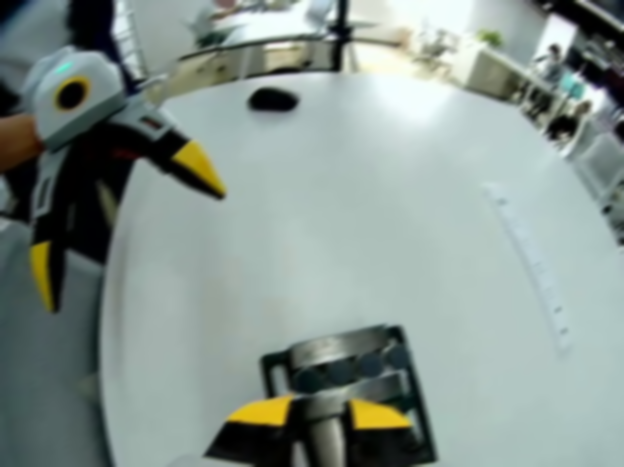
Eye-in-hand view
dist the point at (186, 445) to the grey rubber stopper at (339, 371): 16.9 cm
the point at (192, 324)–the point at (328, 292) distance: 14.2 cm
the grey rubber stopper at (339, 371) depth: 15.4 cm
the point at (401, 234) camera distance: 30.1 cm
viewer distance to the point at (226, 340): 22.3 cm
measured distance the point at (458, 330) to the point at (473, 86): 399.7 cm
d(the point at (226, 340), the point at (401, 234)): 22.8 cm
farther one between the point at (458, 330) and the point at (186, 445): the point at (458, 330)
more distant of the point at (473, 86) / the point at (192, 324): the point at (473, 86)
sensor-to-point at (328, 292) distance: 25.5 cm
